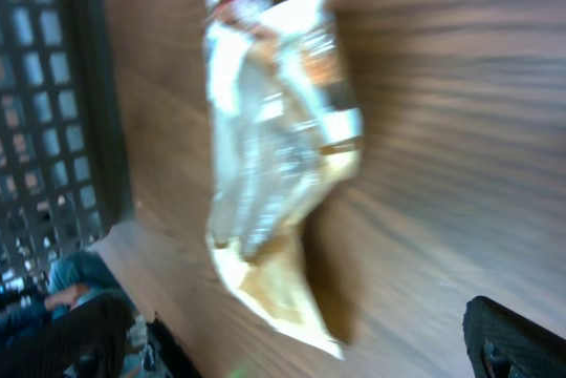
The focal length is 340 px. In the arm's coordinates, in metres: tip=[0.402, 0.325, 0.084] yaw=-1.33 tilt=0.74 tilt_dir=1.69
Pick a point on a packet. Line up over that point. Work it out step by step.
Packet: pixel (286, 117)
Going straight down, the gripper lands at: (435, 212)
Error right in the image ≈ -0.062 m
Error up in the image ≈ 0.042 m
Image right, in the arm's axes = (cos(yaw), sin(yaw)) = (cos(-1.33), sin(-1.33)) = (0.238, -0.971)
Image up, in the arm's axes = (-sin(yaw), cos(yaw)) = (0.971, 0.238)
Move = error right · image right + error up · image up = -0.062 · (0.238, -0.971) + 0.042 · (0.971, 0.238) = (0.026, 0.070) m
Goal = tip + move = (0.402, 0.325) + (0.026, 0.070) = (0.428, 0.395) m
Distance to move = √(0.026² + 0.070²) = 0.075 m
Lined up already (within 0.02 m)? 0.075 ≥ 0.02, so no
